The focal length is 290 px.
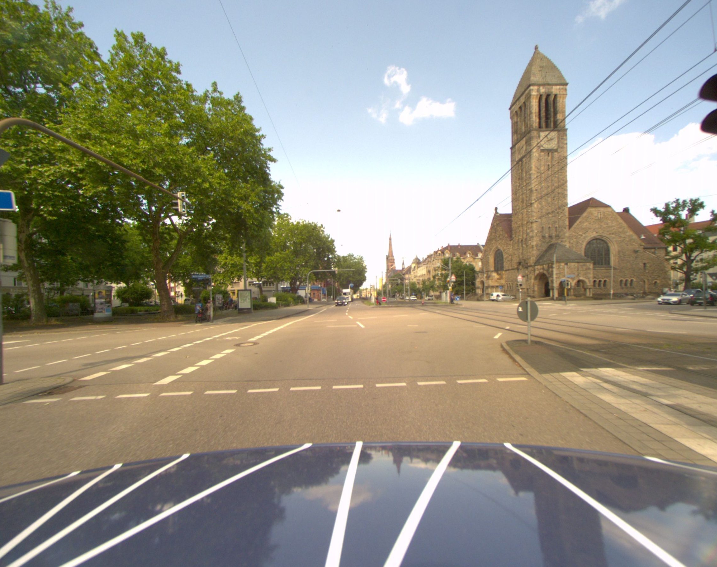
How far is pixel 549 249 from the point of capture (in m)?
54.0

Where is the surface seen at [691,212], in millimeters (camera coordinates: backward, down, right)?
(-69312, -16741, 79281)

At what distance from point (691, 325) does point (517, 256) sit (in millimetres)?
51784

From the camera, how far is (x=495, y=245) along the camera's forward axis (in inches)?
2760

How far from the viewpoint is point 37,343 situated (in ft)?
40.7

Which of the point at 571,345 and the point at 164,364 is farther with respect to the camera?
the point at 571,345

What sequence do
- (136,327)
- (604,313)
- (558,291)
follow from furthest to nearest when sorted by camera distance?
1. (558,291)
2. (604,313)
3. (136,327)

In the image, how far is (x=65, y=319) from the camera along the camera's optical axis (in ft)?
81.8

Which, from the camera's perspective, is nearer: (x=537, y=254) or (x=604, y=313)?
(x=604, y=313)

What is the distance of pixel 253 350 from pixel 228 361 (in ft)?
4.44

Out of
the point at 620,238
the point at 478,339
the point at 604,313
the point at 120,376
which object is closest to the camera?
the point at 120,376

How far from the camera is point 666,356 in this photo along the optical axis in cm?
676

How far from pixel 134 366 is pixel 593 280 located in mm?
62722

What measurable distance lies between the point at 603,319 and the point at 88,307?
45901mm

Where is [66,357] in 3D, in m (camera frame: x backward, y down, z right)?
(-8.87, 2.29, -9.04)

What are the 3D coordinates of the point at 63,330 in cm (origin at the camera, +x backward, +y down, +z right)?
(-1767, 290, -1811)

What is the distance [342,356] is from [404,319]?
10788 millimetres

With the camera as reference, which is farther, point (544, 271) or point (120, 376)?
point (544, 271)

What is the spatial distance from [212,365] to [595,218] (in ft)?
238

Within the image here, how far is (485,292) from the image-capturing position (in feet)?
214

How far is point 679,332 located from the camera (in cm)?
1054

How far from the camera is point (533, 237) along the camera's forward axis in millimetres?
55290

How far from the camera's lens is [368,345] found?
9.19 m
